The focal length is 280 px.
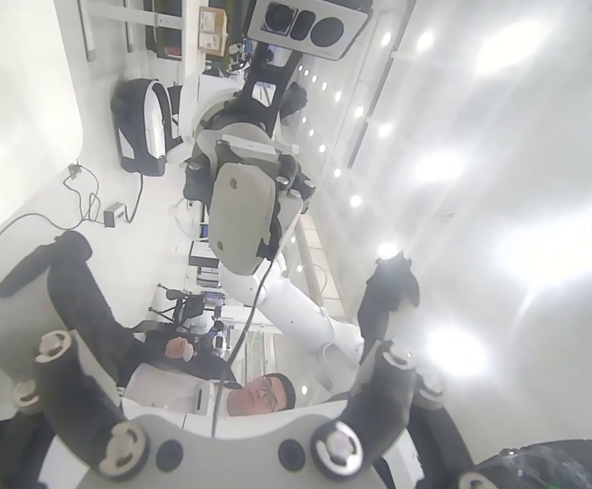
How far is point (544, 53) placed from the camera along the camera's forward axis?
3912 millimetres

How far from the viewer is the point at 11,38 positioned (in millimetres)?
287

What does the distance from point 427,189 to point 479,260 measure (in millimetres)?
1260

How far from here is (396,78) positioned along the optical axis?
17.914 feet

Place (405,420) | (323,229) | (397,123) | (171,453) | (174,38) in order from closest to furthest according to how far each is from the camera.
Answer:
1. (171,453)
2. (405,420)
3. (174,38)
4. (397,123)
5. (323,229)

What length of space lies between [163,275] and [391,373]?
165.45 inches

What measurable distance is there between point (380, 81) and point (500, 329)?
4.415m

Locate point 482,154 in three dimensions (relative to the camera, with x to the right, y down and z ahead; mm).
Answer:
(2264, -1126, 4247)

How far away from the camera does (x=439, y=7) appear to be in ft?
16.279

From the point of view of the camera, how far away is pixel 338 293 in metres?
5.799

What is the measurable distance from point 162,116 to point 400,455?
2.517 metres

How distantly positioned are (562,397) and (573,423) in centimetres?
21.1

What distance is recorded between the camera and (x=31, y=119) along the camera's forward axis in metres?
0.329

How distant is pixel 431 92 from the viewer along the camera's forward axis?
4.902 m

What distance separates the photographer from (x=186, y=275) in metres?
4.754

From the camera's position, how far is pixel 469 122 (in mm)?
4415

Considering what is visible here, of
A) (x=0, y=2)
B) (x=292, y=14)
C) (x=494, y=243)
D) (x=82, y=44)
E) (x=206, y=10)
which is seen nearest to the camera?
(x=292, y=14)

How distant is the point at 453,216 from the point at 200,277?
3993 millimetres

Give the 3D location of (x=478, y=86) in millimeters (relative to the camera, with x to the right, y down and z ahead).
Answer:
(2268, -2051, 4383)

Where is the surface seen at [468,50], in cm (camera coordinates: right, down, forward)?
(222.3, -261.9, 453.1)

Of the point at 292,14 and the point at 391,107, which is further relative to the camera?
the point at 391,107

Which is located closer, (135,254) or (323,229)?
(135,254)
